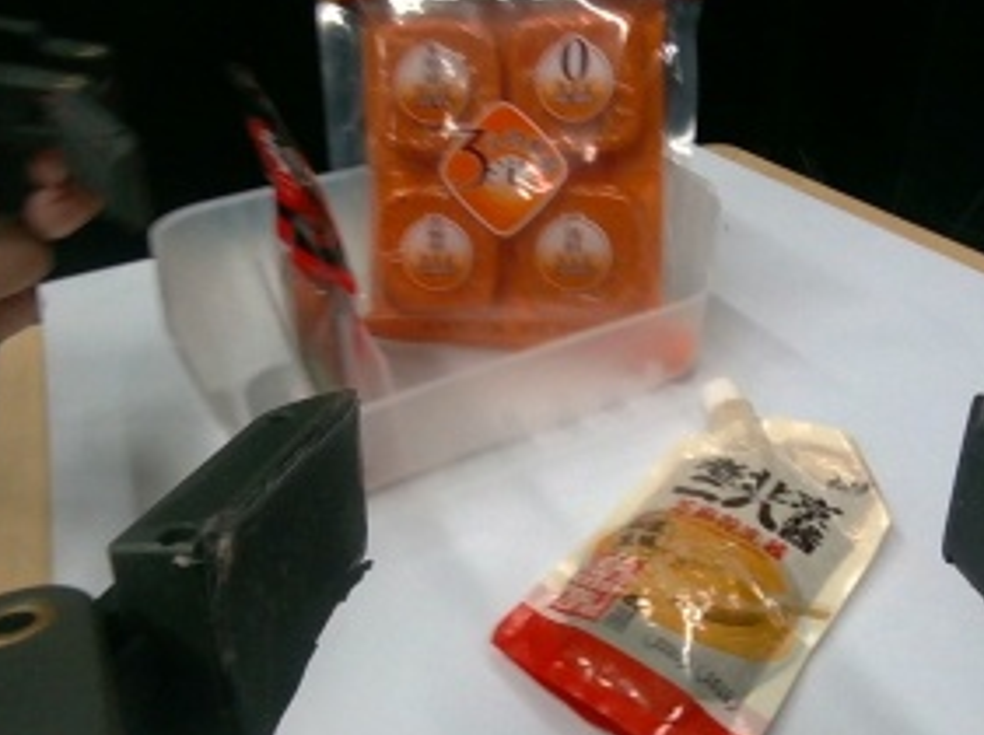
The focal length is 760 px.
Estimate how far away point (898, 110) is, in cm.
148.7
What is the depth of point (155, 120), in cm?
108.6
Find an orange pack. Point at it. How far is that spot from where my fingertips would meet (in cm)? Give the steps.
Where the fingertips would meet: at (640, 445), depth ≈ 11.2 cm
Orange pack: at (513, 96), depth ≈ 35.5 cm
Forward = object depth − fingertip depth = 35.5 − 11.2 = 24.3 cm
Right of the fingertips ≈ -4.0 cm
Down from the fingertips ≈ -14.9 cm
Total distance = √(forward² + right² + down²) = √(24.3² + (-4.0)² + (-14.9)²) = 28.8 cm
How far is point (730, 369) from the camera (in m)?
0.390
